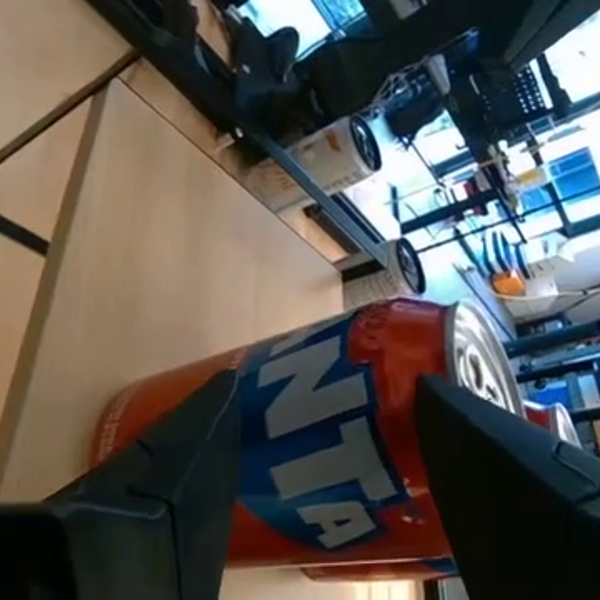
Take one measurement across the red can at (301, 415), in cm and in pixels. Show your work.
Actual size ≈ 5.8 cm
Endpoints: (276, 337), (349, 560)
Size in pixels = √((349 − 276)² + (560 − 337)²) = 235 px
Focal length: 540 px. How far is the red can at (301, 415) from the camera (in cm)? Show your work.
Depth = focal length × actual size ÷ size in pixels = 540 × 5.8 ÷ 235 = 13.3 cm
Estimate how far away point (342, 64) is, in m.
0.529
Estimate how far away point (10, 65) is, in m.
0.377
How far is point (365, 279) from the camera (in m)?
0.472
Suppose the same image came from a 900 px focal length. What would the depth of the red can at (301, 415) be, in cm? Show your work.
Depth = focal length × actual size ÷ size in pixels = 900 × 5.8 ÷ 235 = 22.2 cm
